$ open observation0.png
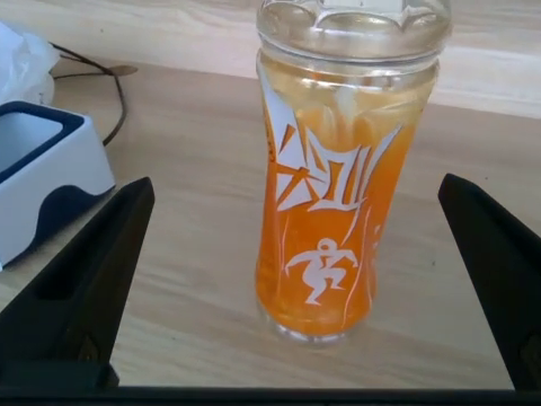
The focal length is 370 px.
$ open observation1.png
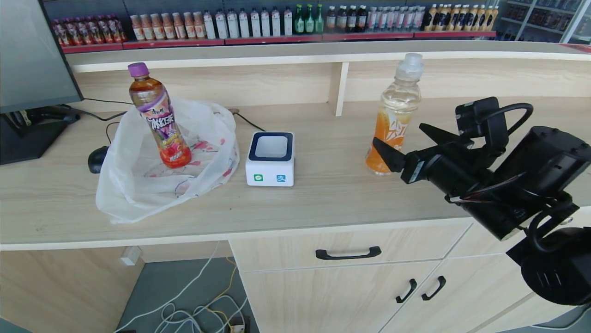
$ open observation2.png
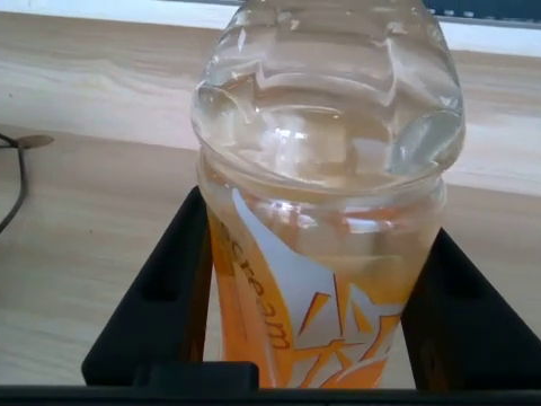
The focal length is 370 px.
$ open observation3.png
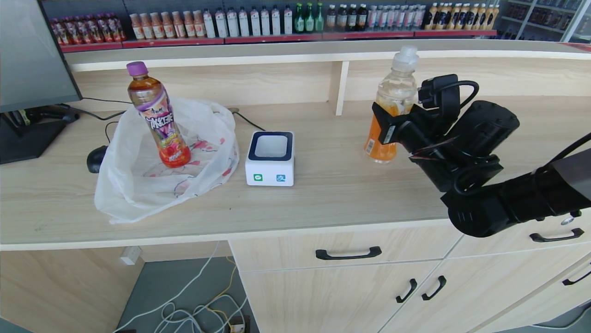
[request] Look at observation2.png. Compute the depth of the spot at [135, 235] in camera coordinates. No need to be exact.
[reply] About 0.33 m
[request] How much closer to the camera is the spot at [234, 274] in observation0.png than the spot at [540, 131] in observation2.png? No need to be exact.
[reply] 0.12 m
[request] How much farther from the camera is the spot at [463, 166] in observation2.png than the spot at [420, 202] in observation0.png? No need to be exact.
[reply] 0.09 m
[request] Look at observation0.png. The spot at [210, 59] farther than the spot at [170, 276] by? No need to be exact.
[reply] About 0.30 m
